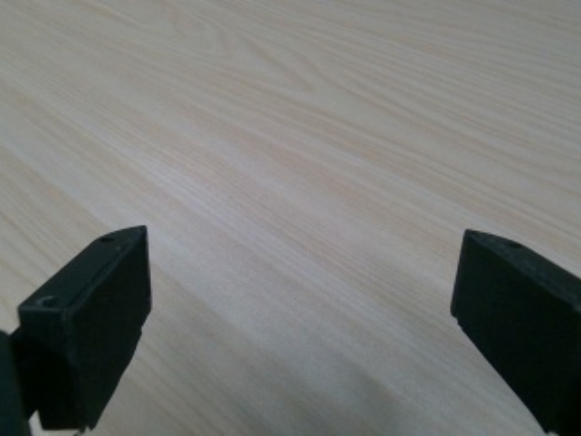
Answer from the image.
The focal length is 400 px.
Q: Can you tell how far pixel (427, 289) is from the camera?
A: 149 mm.
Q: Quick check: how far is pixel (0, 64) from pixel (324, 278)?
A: 221 mm.
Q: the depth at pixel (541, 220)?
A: 175 mm.
